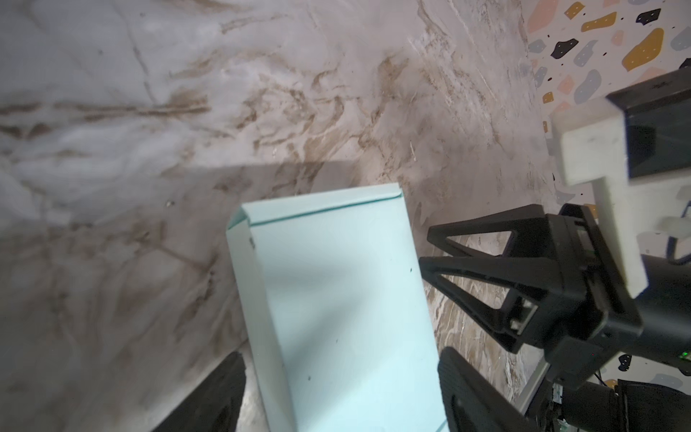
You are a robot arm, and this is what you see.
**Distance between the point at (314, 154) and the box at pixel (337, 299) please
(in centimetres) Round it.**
10 centimetres

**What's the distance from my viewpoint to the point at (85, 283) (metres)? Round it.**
0.10 metres

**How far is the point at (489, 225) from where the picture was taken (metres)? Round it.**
0.19 metres

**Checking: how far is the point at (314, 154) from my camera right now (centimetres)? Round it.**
17 centimetres

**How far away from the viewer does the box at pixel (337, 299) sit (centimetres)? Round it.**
12 centimetres

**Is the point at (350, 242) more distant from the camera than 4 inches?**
Yes

